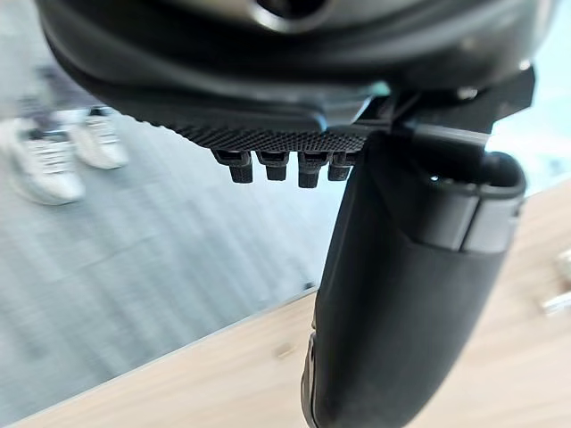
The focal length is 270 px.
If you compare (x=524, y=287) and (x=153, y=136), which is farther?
(x=153, y=136)

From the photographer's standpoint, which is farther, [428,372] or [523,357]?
[523,357]

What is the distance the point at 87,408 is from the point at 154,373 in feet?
0.354

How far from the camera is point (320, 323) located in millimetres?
68

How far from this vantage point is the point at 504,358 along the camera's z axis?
12.1 cm

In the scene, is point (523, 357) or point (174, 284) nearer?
point (523, 357)

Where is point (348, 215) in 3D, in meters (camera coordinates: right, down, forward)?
(0.011, -0.002, 0.060)

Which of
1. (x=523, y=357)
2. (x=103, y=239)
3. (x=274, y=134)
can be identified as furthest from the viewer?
(x=103, y=239)

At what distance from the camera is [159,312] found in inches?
30.17

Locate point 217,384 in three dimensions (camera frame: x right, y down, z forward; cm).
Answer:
(-6.3, 12.3, 20.8)

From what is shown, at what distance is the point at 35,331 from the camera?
1.753 ft

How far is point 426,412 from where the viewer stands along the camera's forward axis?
0.445ft

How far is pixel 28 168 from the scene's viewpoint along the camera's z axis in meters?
0.626

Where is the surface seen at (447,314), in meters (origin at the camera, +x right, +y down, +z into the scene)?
(0.030, 0.017, 0.053)

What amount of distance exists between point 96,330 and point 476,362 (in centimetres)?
76.1

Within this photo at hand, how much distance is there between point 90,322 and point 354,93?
0.788m

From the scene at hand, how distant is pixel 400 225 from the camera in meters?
0.049

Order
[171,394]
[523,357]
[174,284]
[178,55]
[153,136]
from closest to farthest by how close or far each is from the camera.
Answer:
[178,55], [523,357], [171,394], [174,284], [153,136]

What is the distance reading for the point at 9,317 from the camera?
0.511 metres

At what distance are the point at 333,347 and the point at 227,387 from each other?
18.0 centimetres

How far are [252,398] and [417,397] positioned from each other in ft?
0.561

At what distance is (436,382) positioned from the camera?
2.37 inches
